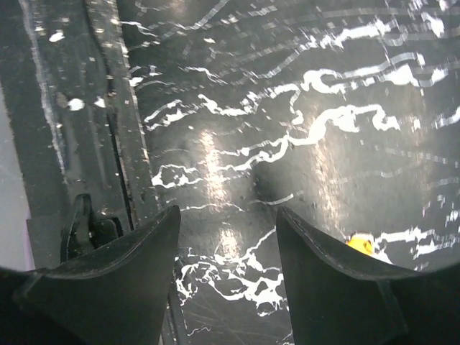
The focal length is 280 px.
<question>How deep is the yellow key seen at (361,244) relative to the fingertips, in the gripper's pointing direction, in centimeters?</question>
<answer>4.1 cm</answer>
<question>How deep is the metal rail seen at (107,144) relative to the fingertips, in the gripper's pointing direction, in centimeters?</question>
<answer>14.2 cm</answer>
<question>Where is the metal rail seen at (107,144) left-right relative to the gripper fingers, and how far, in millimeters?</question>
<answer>left: 133 mm</answer>
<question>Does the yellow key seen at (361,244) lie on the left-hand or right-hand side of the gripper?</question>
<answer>right</answer>
